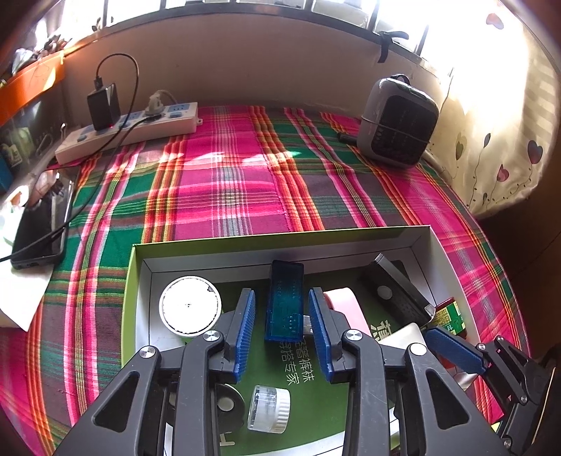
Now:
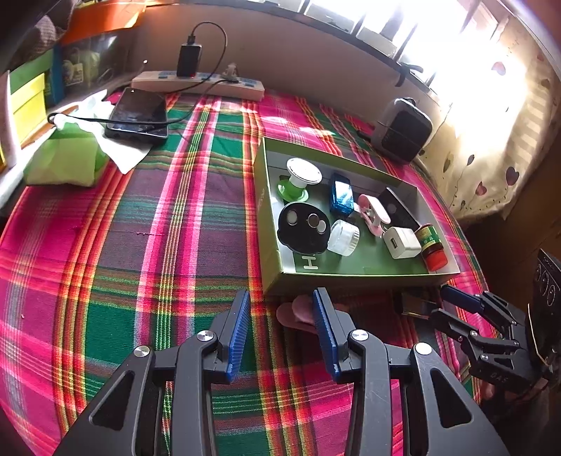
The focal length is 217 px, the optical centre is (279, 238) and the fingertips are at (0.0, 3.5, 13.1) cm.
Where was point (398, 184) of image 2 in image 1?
[398, 233]
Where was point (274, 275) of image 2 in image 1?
out of view
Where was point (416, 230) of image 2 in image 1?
[426, 323]
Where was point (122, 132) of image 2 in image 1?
[22, 262]
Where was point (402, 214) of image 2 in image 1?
[401, 299]
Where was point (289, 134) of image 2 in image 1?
[217, 186]
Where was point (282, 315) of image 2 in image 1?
out of view
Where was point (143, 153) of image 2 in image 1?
[46, 279]
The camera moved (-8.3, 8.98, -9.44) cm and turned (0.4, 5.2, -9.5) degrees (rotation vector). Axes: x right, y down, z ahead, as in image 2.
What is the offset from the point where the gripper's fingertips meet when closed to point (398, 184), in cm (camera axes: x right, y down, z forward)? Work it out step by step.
Same point in image 1: (398, 233)
Lens distortion: too large to triangulate
Depth ~ 26.9 cm
Right of the camera ~ 16.9 cm
Down from the camera ~ -7.7 cm
From the fingertips = (right, down, depth) - fingertips = (16.9, -7.7, 26.9) - (0.0, 3.5, 13.1) = (16.9, -11.2, 13.8) cm
Is that point where the fingertips would close? no
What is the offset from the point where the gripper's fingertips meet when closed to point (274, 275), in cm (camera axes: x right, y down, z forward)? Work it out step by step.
Same point in image 1: out of view, so can't triangulate
Depth ~ 12.5 cm
Right of the camera = (x - centre x) * depth / focal length = (274 - 279) * 12.5 / 217 = -0.3 cm
Down from the camera = (y - centre y) * depth / focal length = (275 - 238) * 12.5 / 217 = 2.1 cm
From the fingertips = (right, down, depth) - fingertips = (-0.3, 2.1, 12.5) - (0.0, 3.5, 13.1) = (-0.3, -1.4, -0.6) cm
Is that point where the fingertips would close? maybe
